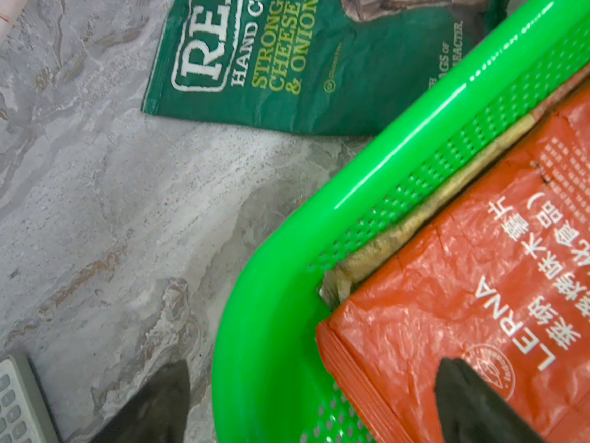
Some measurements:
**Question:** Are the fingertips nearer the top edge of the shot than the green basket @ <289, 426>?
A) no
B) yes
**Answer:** B

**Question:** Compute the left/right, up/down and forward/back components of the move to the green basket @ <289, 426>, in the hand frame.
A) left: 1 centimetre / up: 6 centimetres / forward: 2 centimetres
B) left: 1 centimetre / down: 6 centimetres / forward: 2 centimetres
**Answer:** B

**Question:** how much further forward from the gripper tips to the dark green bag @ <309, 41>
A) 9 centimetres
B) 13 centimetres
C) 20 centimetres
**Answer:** C

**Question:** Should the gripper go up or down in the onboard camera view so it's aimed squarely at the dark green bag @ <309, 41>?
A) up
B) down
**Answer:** A

